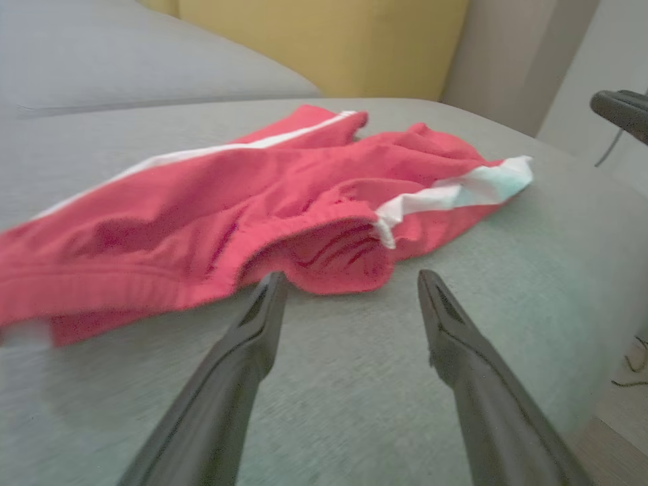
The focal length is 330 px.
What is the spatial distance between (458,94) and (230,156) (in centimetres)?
85.6

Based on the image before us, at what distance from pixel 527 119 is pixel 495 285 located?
0.85 m

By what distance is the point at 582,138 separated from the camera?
0.87 meters

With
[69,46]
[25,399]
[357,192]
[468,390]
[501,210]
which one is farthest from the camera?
[69,46]

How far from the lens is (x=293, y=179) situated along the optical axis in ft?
0.63

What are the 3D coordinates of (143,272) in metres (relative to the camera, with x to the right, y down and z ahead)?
(-0.071, 0.012, 0.135)

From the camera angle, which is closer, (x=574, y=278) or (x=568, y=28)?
(x=574, y=278)

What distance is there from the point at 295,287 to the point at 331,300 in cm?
2.1

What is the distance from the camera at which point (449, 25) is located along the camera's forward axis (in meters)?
0.76

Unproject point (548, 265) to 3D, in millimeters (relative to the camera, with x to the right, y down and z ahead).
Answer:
(180, 18, 248)

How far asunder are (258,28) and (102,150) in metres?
0.83

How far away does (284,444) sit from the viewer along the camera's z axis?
13.1cm

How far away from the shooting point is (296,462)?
0.13m

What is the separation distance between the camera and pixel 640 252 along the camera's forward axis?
29.3cm

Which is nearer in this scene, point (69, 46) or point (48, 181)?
point (48, 181)

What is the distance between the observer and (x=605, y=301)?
232mm

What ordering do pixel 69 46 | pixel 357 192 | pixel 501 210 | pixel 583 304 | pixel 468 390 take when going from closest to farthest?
1. pixel 468 390
2. pixel 357 192
3. pixel 583 304
4. pixel 501 210
5. pixel 69 46

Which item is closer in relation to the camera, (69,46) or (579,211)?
(579,211)

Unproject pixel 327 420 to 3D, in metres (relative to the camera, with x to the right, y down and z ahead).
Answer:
(0.001, 0.077, 0.140)

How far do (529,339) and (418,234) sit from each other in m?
0.10

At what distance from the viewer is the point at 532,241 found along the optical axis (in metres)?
0.27

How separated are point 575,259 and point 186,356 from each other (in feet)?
0.98

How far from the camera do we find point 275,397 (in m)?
0.14
